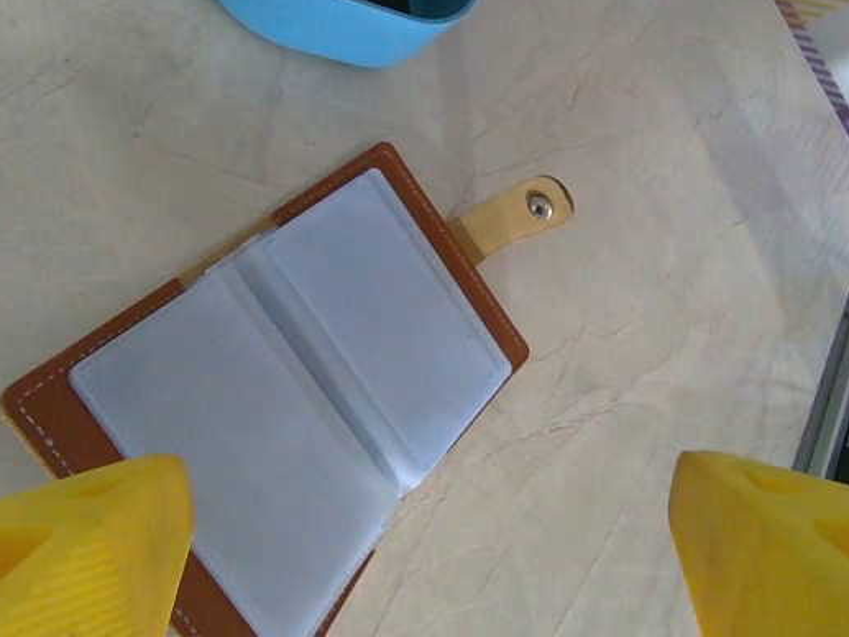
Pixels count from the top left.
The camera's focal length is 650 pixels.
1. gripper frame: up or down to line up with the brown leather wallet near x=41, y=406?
Down
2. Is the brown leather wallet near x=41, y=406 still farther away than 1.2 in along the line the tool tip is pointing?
Yes
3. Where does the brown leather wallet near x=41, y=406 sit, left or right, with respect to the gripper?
left
